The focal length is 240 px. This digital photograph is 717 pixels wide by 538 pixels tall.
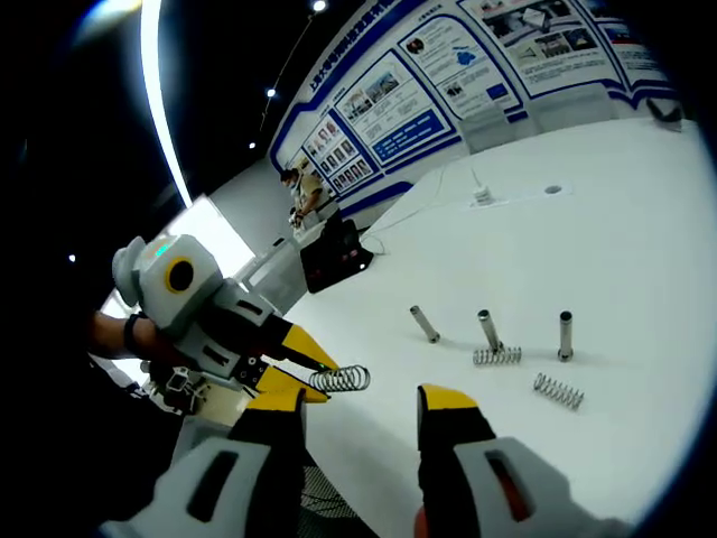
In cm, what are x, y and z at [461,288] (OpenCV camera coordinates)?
(14.6, 1.6, 32.9)

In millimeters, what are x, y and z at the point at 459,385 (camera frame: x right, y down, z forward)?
(101, 111, 212)

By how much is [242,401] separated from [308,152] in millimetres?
3606

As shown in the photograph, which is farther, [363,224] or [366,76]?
[363,224]

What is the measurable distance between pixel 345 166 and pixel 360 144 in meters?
0.52

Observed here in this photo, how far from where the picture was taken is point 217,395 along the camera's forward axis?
2486 millimetres

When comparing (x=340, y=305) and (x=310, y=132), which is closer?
(x=340, y=305)

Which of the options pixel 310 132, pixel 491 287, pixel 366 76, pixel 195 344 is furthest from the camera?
pixel 310 132

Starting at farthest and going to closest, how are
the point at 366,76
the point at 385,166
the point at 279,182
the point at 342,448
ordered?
1. the point at 279,182
2. the point at 385,166
3. the point at 366,76
4. the point at 342,448

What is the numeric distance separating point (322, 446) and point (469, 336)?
0.757ft

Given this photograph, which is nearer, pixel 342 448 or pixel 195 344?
pixel 195 344

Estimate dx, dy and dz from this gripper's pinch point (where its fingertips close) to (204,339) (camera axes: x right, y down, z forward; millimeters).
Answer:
(-127, -14, 24)

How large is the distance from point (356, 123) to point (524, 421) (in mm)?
3039

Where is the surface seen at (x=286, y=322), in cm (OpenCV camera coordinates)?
(-5.7, 3.4, 16.9)

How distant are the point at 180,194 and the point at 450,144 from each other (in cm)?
368.9

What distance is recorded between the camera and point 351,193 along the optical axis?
3502 millimetres

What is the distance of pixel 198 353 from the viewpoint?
14.1 centimetres

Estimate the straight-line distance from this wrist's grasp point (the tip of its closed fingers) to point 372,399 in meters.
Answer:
0.17

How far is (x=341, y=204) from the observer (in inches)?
152.74

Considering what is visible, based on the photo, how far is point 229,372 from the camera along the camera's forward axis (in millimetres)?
137

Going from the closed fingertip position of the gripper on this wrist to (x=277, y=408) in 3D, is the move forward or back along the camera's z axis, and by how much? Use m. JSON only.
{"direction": "back", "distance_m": 0.046}

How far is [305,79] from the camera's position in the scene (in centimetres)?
221.3

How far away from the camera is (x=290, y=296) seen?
144.3 centimetres

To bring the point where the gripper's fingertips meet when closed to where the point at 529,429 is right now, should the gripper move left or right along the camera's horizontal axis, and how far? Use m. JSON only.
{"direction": "right", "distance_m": 0.133}

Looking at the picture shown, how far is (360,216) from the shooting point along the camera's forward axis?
382.1cm

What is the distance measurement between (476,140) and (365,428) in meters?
2.04

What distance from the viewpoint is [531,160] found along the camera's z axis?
0.49 meters
